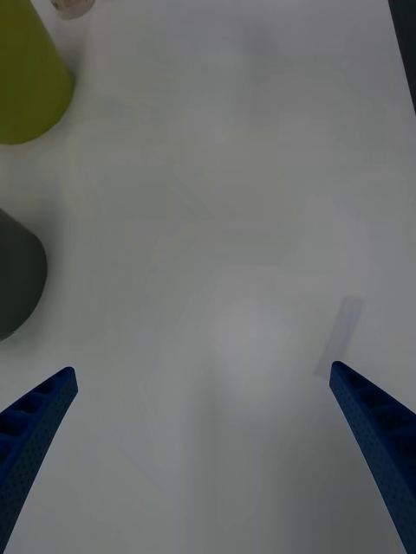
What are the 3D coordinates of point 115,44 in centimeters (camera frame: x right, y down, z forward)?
(-13.8, -35.6, 51.1)

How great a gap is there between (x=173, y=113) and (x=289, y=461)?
42.9 cm

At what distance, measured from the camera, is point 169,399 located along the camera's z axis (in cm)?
34.3

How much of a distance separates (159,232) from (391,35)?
1.278 ft

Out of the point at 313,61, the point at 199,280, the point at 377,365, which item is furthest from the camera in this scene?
the point at 313,61

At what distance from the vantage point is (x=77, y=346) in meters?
0.383

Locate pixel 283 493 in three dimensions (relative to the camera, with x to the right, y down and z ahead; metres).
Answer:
(0.067, 0.186, 0.291)

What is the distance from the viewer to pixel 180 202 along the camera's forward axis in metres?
0.412

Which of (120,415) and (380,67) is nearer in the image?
(120,415)

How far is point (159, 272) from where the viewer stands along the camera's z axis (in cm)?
38.9

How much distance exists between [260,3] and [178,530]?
64.7 cm

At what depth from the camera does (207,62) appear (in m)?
0.466

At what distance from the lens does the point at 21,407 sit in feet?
0.421

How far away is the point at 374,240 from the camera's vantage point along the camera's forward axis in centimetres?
35.1

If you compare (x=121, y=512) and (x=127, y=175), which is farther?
(x=127, y=175)

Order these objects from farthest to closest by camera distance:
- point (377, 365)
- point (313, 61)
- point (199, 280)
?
point (313, 61) → point (199, 280) → point (377, 365)

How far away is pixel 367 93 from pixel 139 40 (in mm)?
336

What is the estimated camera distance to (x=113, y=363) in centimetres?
36.7

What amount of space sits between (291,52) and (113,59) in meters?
0.259

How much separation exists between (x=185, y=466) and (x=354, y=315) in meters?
0.216

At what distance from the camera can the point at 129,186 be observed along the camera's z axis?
434 millimetres

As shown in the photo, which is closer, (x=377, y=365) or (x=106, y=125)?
(x=377, y=365)

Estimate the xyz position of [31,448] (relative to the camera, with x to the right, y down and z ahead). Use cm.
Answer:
(-5.7, 5.6, 11.0)
